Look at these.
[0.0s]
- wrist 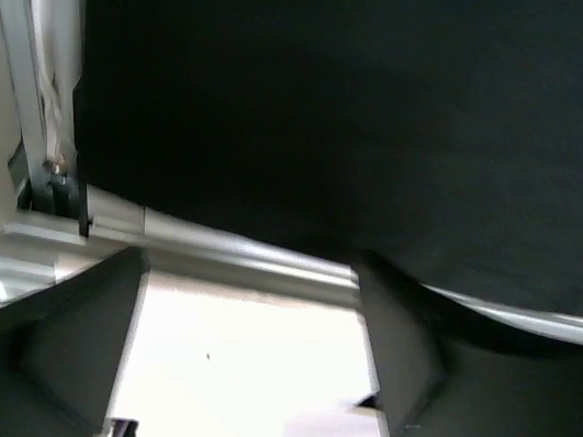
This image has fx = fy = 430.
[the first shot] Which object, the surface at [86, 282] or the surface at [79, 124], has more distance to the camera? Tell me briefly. The surface at [79, 124] lies farther out.
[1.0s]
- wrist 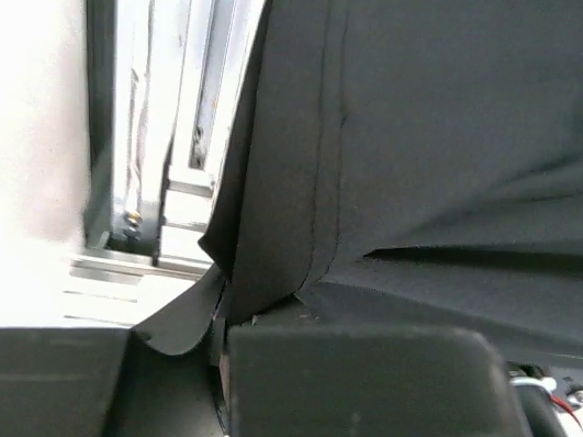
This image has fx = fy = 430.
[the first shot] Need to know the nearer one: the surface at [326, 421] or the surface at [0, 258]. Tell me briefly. The surface at [0, 258] sits closer.
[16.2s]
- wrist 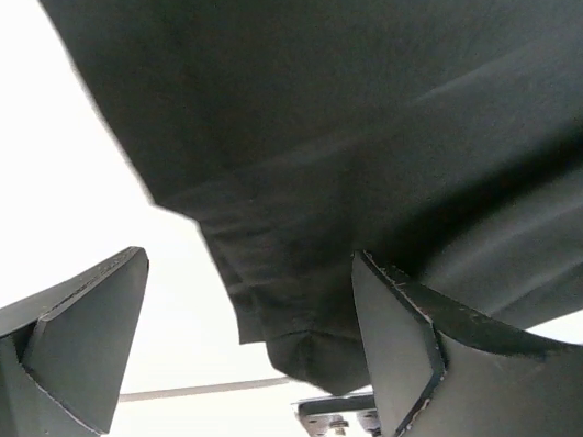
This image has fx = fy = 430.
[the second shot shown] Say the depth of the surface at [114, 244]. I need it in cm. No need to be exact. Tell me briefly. The depth is 31 cm.
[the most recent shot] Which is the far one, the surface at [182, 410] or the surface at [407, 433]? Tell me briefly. Farther: the surface at [182, 410]
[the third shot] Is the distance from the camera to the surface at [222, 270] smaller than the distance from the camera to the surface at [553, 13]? no
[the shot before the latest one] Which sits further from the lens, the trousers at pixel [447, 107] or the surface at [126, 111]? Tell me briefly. The surface at [126, 111] is more distant.
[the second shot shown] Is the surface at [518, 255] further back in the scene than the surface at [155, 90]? no
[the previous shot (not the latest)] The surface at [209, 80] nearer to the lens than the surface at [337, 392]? no
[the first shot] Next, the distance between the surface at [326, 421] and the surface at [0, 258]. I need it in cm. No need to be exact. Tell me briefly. It comes to 25 cm.
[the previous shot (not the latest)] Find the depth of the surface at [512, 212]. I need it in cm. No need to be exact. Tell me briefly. 20 cm, roughly.
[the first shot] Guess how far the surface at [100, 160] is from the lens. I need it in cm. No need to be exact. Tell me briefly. Its depth is about 15 cm.
